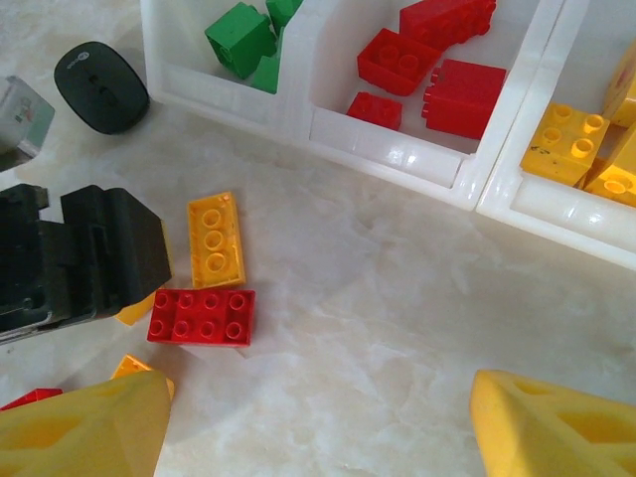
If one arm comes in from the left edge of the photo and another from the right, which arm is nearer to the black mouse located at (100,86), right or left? Left.
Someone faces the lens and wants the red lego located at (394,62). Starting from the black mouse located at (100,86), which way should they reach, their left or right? Left.
